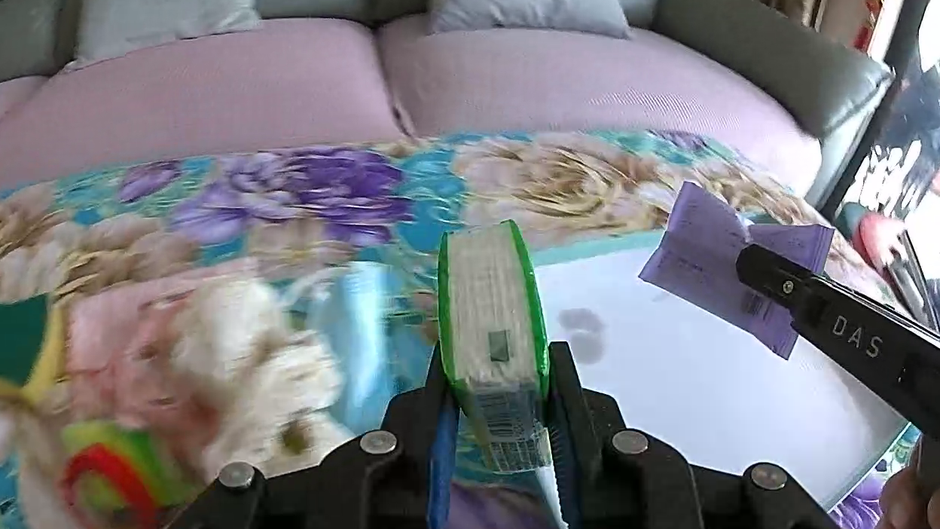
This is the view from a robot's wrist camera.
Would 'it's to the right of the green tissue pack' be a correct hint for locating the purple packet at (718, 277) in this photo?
Yes
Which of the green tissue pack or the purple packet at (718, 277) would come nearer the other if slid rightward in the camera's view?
The green tissue pack
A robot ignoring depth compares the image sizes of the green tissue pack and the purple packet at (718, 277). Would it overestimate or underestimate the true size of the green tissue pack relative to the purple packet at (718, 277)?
Overestimate
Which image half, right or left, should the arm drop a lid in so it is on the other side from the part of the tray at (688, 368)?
Left
